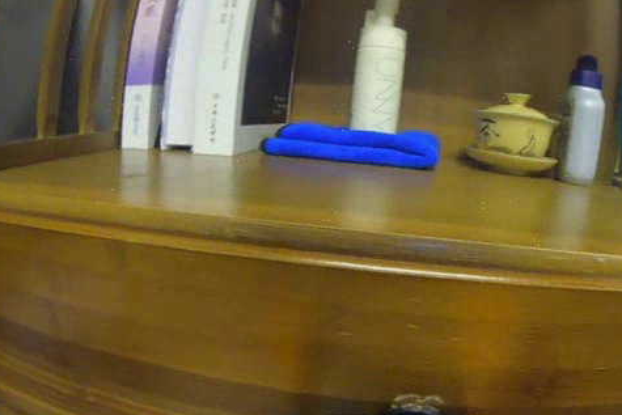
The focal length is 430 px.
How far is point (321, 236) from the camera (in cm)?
13.4
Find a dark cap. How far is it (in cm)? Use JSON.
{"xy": [587, 72], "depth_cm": 32.5}
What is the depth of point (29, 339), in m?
0.148
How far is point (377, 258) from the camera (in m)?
0.134
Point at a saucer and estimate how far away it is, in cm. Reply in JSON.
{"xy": [513, 164], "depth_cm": 35.0}
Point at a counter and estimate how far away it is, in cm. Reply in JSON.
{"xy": [311, 208], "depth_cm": 15.7}
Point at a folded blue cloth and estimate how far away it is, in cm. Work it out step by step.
Location: (354, 145)
Edge pixels: (273, 136), (439, 152)
Size in pixels = √((439 - 273)² + (152 - 136)²) = 167 px
Physical size ≈ 13.2 cm
Depth = focal length · physical size / size in pixels = 430 · 13.2 / 167 = 34.0 cm
